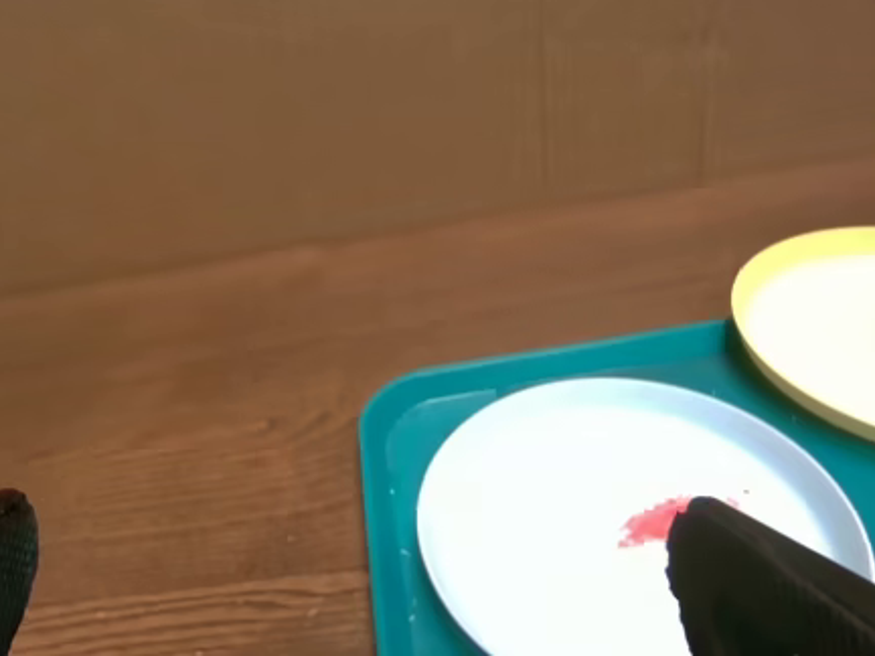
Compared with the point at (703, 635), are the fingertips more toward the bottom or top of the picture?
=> top
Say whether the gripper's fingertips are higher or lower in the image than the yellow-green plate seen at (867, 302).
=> lower
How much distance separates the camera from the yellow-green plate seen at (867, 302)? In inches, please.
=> 15.6 inches
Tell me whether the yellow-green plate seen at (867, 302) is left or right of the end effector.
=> right
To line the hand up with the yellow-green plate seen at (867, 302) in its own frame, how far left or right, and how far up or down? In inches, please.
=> right by 12.3 inches / down by 4.2 inches
